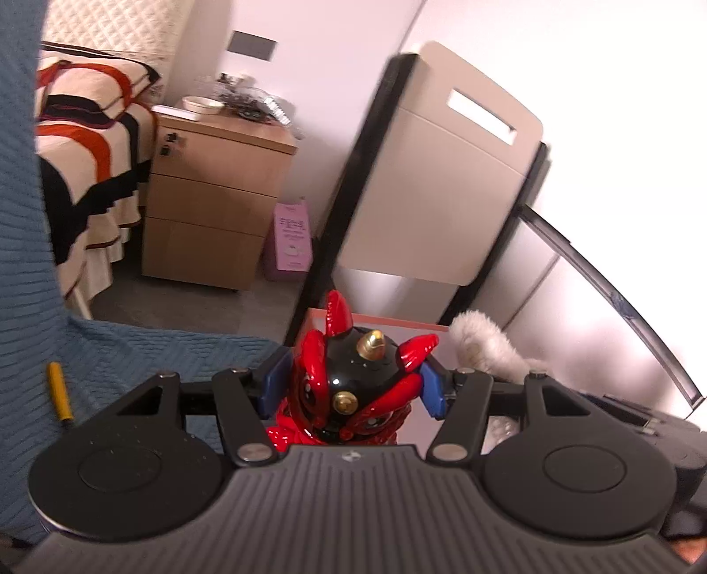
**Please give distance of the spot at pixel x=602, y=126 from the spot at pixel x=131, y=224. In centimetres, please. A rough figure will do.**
Approximately 123 centimetres.

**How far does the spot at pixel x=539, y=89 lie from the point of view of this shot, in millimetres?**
That's 571 millimetres.

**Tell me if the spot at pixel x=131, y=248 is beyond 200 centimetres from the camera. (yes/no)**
no

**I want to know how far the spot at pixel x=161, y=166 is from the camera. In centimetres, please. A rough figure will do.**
Approximately 86 centimetres.

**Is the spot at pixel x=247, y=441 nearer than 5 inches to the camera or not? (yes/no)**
yes

